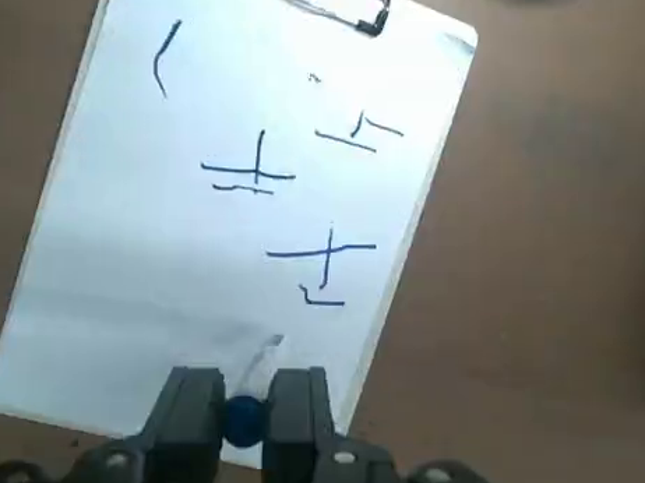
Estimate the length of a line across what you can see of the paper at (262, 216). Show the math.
Real size ~ 21.8 cm
Opposite edges: (57, 148), (401, 263)
Apparent size = sqrt((401 - 57)**2 + (263 - 148)**2) = 363 px
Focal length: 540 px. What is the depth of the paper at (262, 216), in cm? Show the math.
Depth = focal length * real size / apparent size = 540 * 21.8 / 363 = 32.4 cm
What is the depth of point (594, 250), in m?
0.37
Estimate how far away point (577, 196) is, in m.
0.36
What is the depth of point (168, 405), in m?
0.12
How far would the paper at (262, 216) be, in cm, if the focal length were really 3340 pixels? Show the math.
Depth = focal length * real size / apparent size = 3340 * 21.8 / 363 = 200.6 cm
